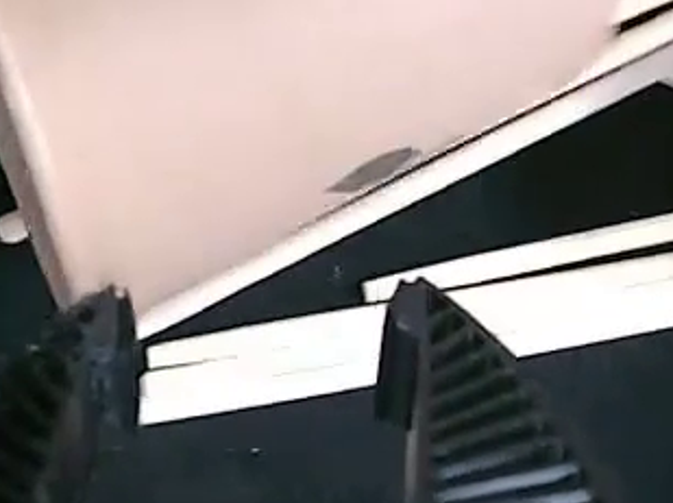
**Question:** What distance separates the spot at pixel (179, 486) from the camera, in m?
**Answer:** approx. 0.209 metres

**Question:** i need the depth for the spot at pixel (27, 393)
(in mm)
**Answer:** approx. 110 millimetres

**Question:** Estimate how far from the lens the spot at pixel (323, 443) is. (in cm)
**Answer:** approx. 21.6 centimetres

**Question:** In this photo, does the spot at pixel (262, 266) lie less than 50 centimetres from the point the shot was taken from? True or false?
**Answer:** true

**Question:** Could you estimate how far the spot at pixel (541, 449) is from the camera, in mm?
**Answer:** approx. 103 millimetres

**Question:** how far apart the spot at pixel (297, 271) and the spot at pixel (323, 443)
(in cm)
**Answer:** approx. 4.0 centimetres

